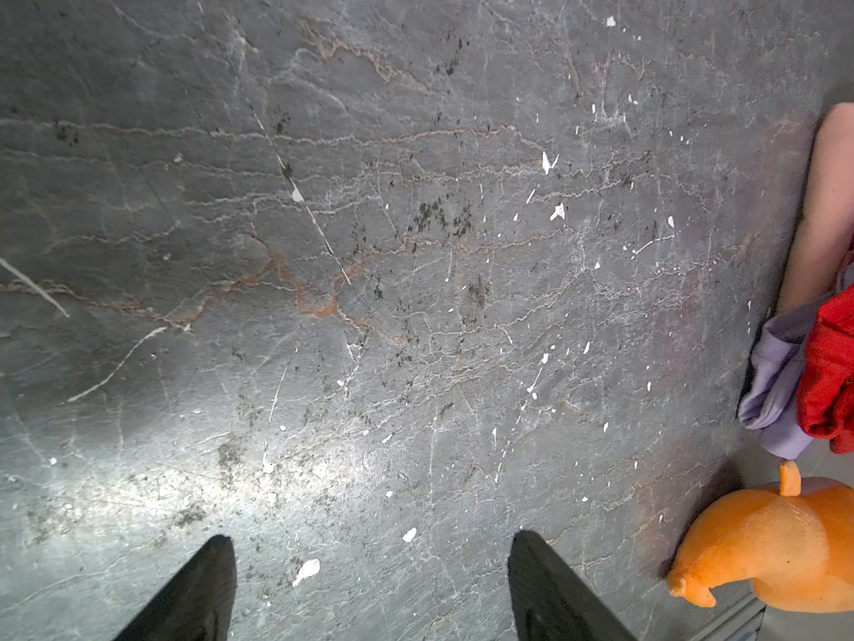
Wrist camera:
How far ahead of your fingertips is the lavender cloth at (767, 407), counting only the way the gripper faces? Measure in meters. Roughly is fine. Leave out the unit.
0.22
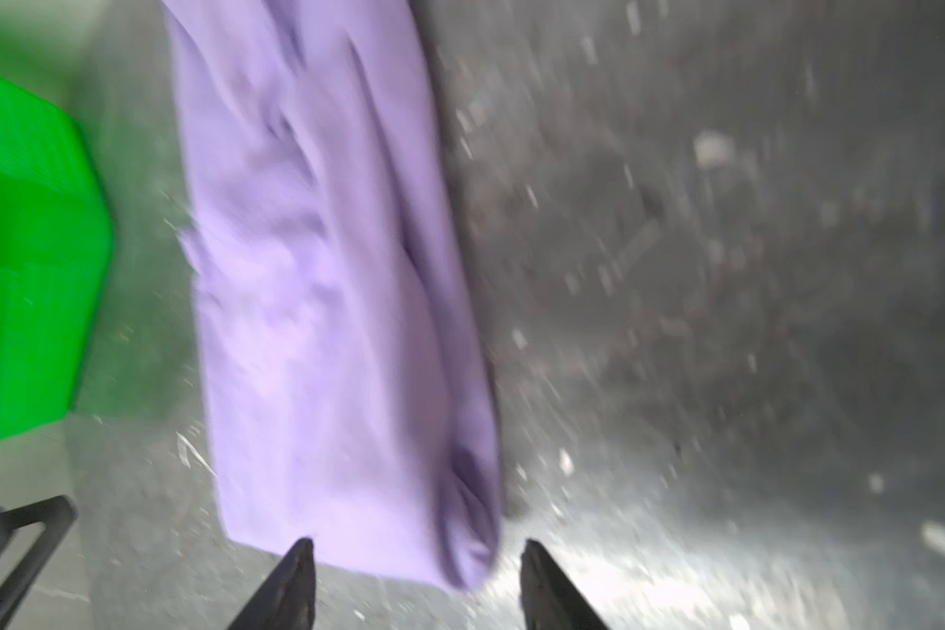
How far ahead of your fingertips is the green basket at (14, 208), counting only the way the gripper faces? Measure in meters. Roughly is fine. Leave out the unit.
0.25
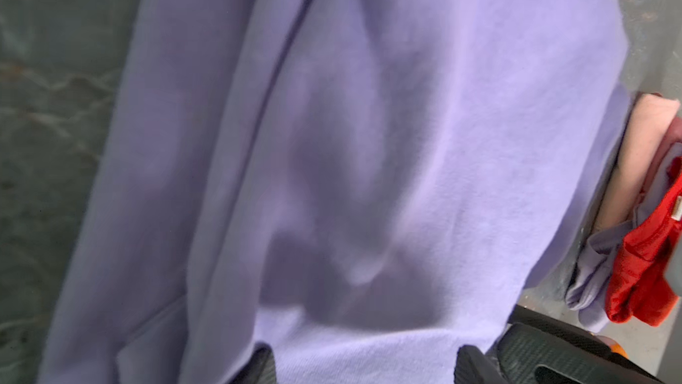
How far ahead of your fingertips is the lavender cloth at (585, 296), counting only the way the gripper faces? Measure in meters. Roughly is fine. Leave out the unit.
0.25
